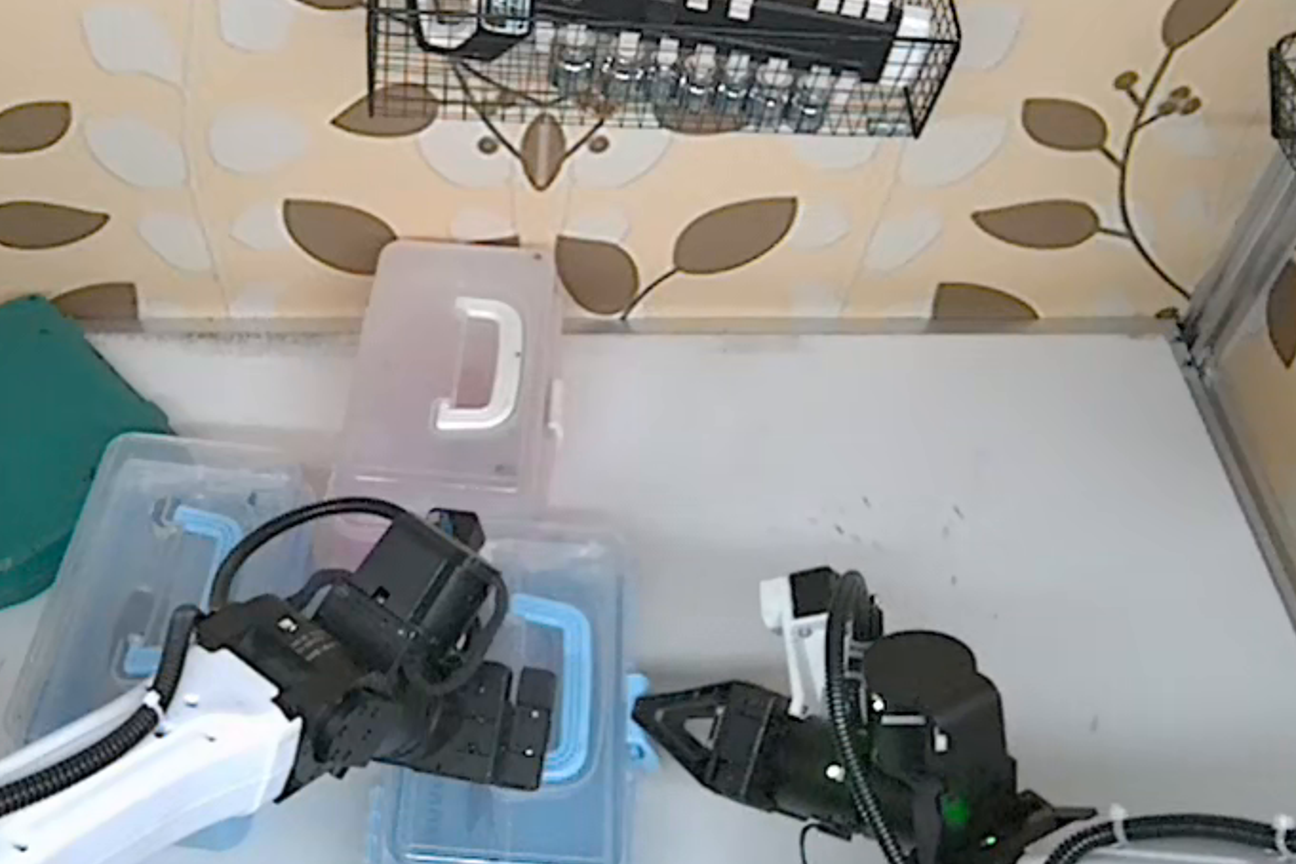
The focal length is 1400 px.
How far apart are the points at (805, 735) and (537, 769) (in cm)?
15.9
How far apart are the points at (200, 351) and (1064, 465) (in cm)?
72.6
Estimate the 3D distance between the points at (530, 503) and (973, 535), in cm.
36.9
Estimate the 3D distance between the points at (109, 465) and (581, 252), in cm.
45.8
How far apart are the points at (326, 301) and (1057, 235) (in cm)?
62.3
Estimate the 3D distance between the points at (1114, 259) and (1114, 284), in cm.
4.0
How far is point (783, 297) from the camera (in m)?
1.241
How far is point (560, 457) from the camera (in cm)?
104.8
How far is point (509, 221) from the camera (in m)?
1.180
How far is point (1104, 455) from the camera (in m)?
1.146
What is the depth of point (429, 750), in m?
0.744
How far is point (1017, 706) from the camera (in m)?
0.990
